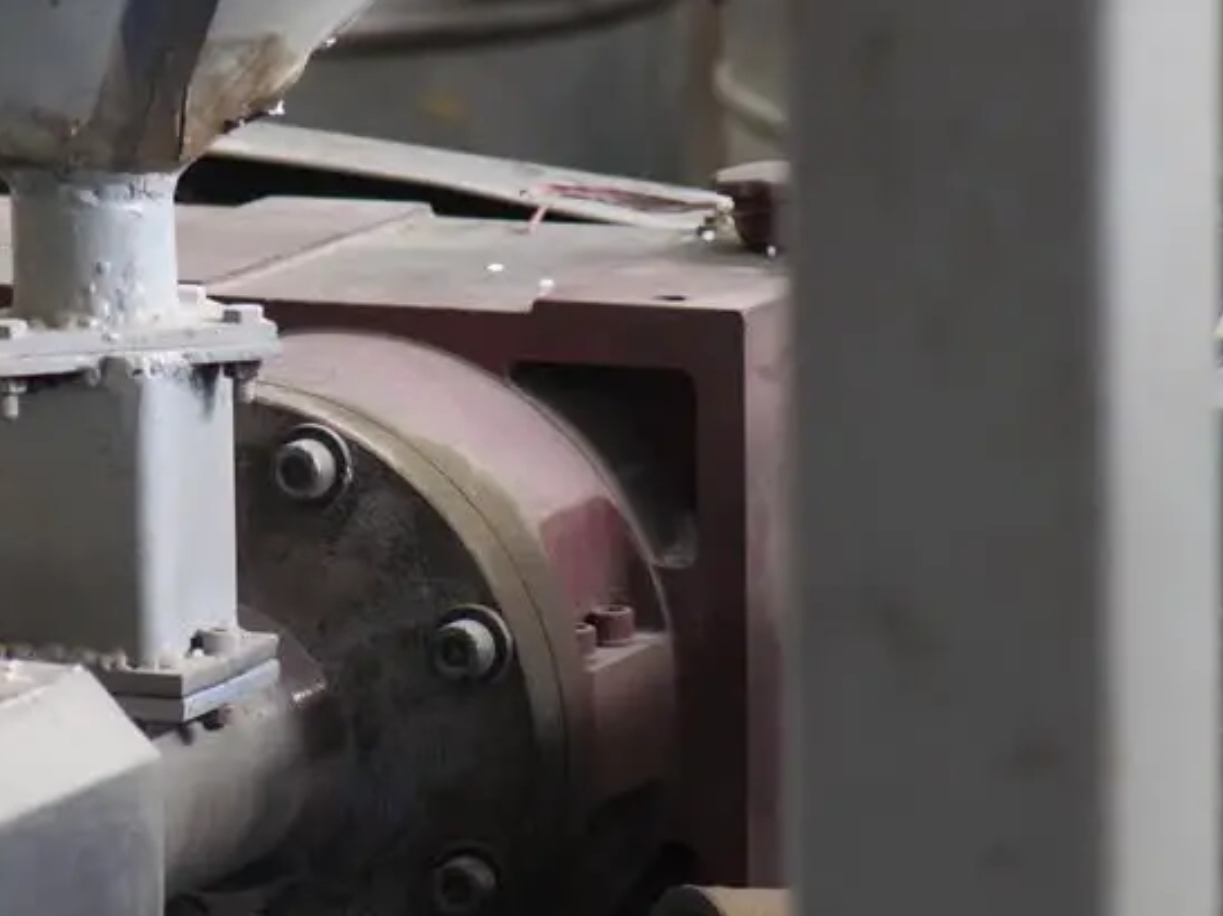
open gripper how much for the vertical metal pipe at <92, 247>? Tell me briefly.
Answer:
For the vertical metal pipe at <92, 247>, the width is 10.1 centimeters.
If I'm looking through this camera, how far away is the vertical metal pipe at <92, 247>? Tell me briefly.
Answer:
The camera sees the vertical metal pipe at <92, 247> at a depth of 370.2 centimeters.
